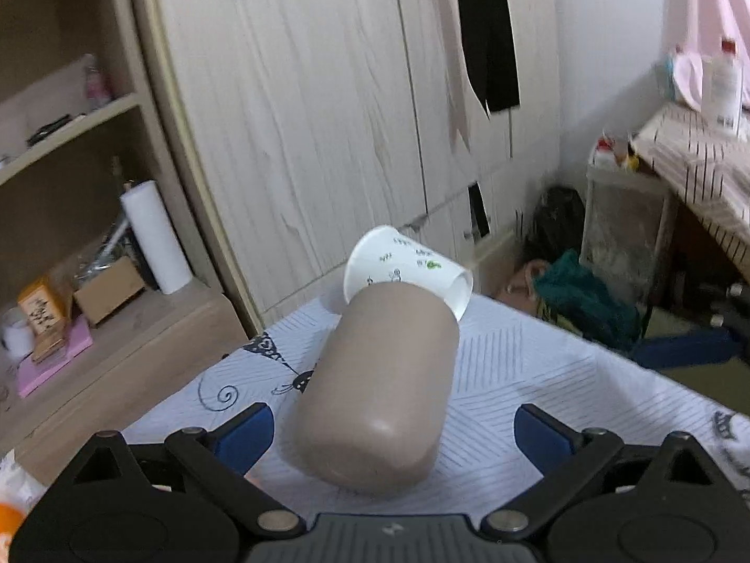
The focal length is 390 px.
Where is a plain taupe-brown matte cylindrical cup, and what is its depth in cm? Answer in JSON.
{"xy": [380, 391], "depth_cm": 17.9}
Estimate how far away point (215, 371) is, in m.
0.298
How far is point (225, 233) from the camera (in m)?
0.483
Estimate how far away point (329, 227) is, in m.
0.602
